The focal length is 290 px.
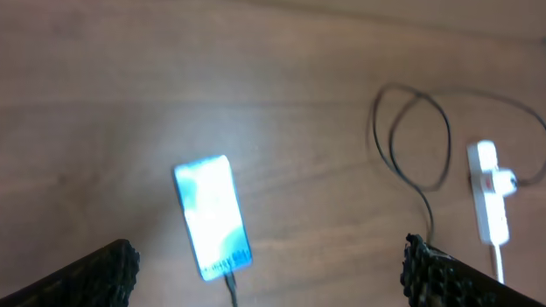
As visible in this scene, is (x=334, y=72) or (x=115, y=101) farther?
(x=334, y=72)

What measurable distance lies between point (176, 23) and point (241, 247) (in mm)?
334

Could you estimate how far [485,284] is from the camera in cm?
6.4

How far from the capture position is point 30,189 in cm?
32.8

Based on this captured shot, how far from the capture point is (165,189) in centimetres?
38.1

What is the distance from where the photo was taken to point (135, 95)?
1.240ft

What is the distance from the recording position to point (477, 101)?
0.64 m

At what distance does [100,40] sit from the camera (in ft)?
1.21

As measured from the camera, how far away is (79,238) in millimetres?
341

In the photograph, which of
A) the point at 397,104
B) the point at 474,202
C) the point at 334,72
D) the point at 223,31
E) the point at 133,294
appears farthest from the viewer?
the point at 474,202

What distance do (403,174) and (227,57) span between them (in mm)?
383

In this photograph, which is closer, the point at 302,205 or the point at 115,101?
the point at 115,101

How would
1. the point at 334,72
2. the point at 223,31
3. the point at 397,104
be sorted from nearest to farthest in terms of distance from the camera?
the point at 223,31, the point at 334,72, the point at 397,104

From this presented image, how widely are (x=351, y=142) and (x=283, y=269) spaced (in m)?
0.24

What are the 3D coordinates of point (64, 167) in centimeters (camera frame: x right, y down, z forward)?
(-25.3, 1.7, 34.2)

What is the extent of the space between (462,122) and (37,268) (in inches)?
30.20

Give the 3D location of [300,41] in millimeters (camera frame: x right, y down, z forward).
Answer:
(46, -189, 479)

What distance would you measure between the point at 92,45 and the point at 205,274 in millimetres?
335

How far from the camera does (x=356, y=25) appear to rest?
0.53m

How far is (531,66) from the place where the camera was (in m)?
0.73

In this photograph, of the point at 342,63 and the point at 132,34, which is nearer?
the point at 132,34

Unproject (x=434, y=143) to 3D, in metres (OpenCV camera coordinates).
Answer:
(0.327, -0.020, 0.574)

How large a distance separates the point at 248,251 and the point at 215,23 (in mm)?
341
